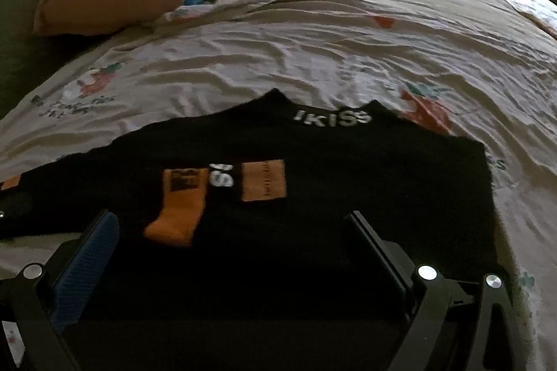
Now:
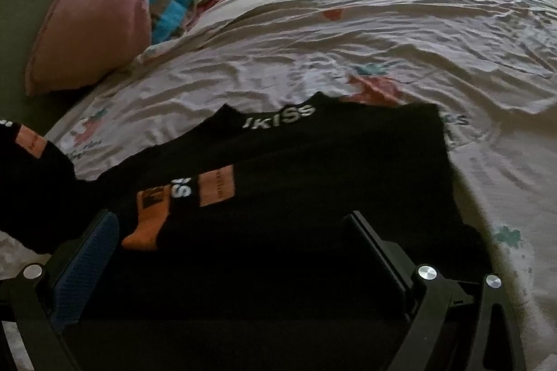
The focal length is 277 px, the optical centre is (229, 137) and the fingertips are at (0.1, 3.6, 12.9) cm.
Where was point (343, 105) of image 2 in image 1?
[399, 120]
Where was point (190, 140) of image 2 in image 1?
[228, 120]
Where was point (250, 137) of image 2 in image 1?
[300, 132]
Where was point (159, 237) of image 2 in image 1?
[195, 233]
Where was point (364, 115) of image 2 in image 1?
[418, 137]
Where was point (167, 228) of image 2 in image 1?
[205, 223]
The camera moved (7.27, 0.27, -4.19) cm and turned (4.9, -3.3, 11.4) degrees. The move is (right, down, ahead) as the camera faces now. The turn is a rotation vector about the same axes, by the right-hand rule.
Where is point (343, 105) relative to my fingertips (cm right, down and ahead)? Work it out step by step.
Same point in image 1: (399, 120)
Lens distortion: too large to triangulate
Depth ≈ 31.7 cm
Right of the camera ≈ 13.9 cm
Down from the camera ≈ -3.9 cm
Offset = (right, down, depth) − fingertips = (13.9, -3.9, 31.7) − (0.1, 3.6, 12.9) = (13.8, -7.5, 18.8) cm
Would closing now pinch that exact spot? no
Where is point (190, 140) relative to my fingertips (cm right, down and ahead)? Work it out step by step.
Same point in image 1: (228, 120)
Lens distortion: small
Corrected for the turn = (228, 120) rotated by (-4.9, 3.3, -11.4) degrees = (243, 143)
Disparity in x = 243 − 190 = 53 px
Pixels from centre = 243 − 229 = 14 px
Depth = (focal length × move right − pixels from centre × move ahead) / disparity = (277 × 7.27 − 14 × (-4.19)) / 53 = (2013.79 − (-58.66)) / 53 = 2072.45 / 53 = 39.1 cm
Right of the camera = (x − centre x) × depth / focal length = (190 − 229) × 39.1 / 277 = -5.5 cm
Down from the camera = (y − centre y) × depth / focal length = (140 − 137) × 39.1 / 277 = 0.4 cm
Offset = (right, down, depth) − fingertips = (-5.5, 0.4, 39.1) − (0.1, 3.6, 12.9) = (-5.6, -3.2, 26.2) cm
Would closing now pinch that exact spot? no
